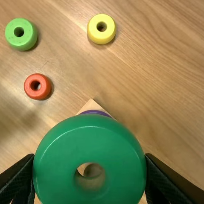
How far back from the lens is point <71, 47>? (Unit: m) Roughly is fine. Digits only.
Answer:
0.29
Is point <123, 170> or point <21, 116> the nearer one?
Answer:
point <123, 170>
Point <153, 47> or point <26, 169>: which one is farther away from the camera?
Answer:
point <153, 47>
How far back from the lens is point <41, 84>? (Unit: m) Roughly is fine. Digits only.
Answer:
0.26
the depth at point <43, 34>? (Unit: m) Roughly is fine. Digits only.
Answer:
0.29
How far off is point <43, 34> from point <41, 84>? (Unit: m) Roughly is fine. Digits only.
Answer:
0.10
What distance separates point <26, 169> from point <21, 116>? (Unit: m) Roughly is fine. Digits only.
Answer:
0.23
